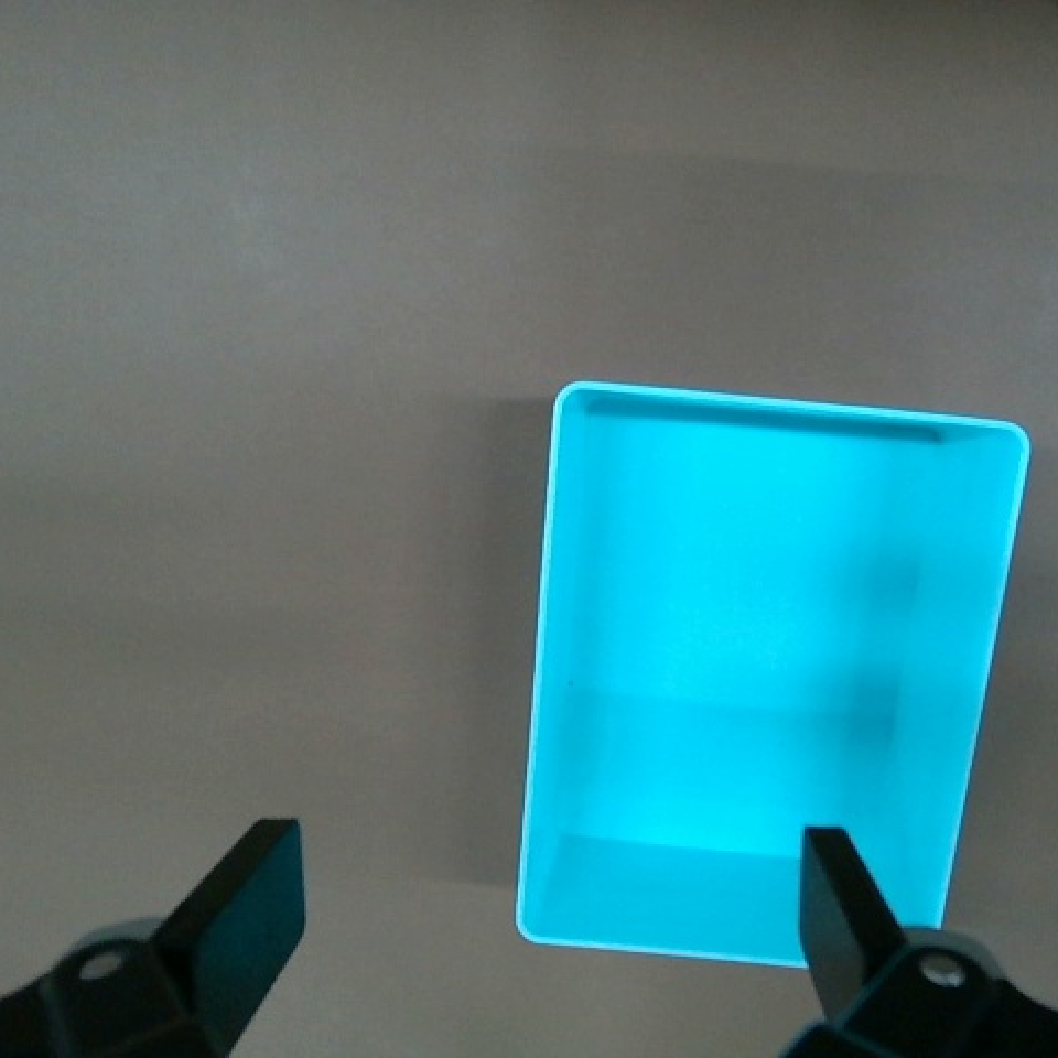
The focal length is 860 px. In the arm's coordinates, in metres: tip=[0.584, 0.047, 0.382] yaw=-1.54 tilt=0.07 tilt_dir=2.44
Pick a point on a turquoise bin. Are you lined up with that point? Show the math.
Turquoise bin: at (774, 574)
Going straight down, the gripper lands at: (619, 527)
Offset right in the image ≈ 0.098 m
Offset up in the image ≈ -0.030 m
Image right, in the arm's axes = (cos(yaw), sin(yaw)) = (cos(-1.54), sin(-1.54)) = (0.031, -1.000)
Image up, in the arm's axes = (-sin(yaw), cos(yaw)) = (1.000, 0.031)
Move = offset right × image right + offset up × image up = 0.098 × (0.031, -1.000) + (-0.030) × (1.000, 0.031) = (-0.027, -0.099) m
Goal = tip + move = (0.584, 0.047) + (-0.027, -0.099) = (0.557, -0.052) m
Length of the move = √((-0.027)² + (-0.099)²) = 0.103 m
Lined up (within 0.02 m)? 0.103 ≥ 0.02, so no
